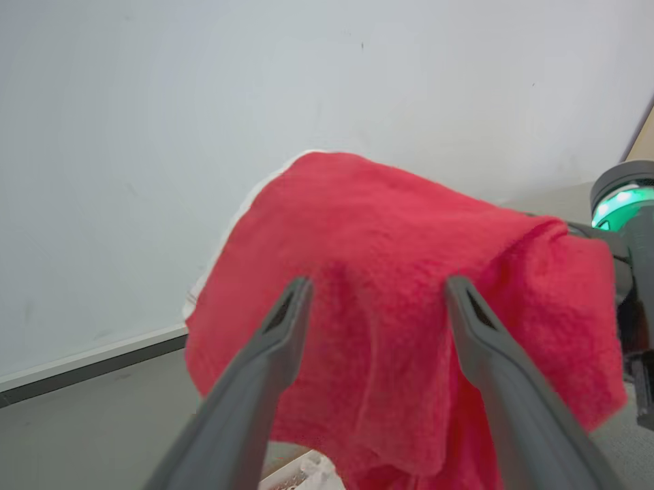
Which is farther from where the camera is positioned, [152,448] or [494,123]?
[494,123]

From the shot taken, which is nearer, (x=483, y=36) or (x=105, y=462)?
(x=105, y=462)

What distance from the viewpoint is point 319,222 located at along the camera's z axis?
128 mm

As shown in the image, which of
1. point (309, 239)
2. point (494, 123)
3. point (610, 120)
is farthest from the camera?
point (610, 120)

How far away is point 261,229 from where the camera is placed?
0.146 m

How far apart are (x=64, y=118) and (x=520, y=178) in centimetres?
115.4

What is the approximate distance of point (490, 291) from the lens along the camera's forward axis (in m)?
0.107

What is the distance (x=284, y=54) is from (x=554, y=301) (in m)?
0.596

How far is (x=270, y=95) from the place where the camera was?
1.943 ft

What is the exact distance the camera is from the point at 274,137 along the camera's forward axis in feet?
2.068

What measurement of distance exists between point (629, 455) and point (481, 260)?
43.7cm

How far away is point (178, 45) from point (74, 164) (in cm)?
22.7

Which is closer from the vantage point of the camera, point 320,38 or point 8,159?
point 8,159

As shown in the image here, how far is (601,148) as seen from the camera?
3.971 feet

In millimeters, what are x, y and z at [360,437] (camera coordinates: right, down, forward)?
(11, 66, 110)

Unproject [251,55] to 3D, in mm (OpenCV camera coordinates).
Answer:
(-117, -298, 549)

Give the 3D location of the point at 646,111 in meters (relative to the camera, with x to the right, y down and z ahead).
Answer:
(1.361, -0.583, 1.244)

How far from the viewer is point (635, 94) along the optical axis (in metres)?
1.133

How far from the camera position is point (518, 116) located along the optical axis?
0.894 metres

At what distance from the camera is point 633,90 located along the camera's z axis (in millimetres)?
1113

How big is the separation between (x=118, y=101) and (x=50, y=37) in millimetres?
96

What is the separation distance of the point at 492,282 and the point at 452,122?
80.3 centimetres

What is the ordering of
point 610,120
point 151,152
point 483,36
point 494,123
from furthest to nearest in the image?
point 610,120
point 494,123
point 483,36
point 151,152
